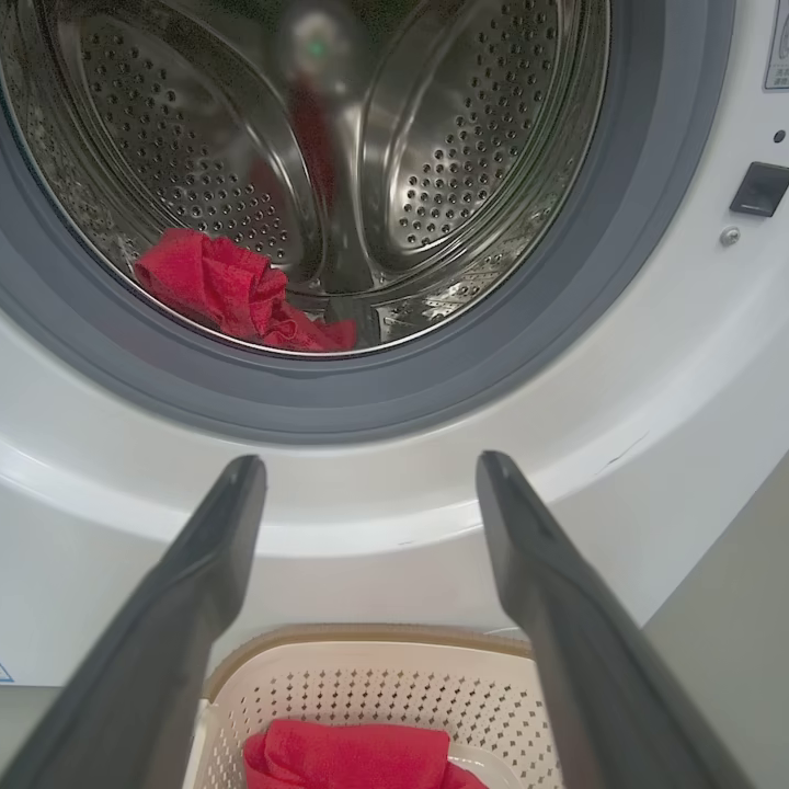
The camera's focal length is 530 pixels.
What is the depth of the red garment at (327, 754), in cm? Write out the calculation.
True span ≈ 15.3 cm
Edges: (243, 754), (446, 754)
Span in pixels = 446 - 243 = 203 px
Distance = focal length * true span / span in pixels = 530 * 15.3 / 203 = 39.9 cm
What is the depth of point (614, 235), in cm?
23.6
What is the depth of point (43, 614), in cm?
36.8
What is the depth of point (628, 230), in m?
0.23
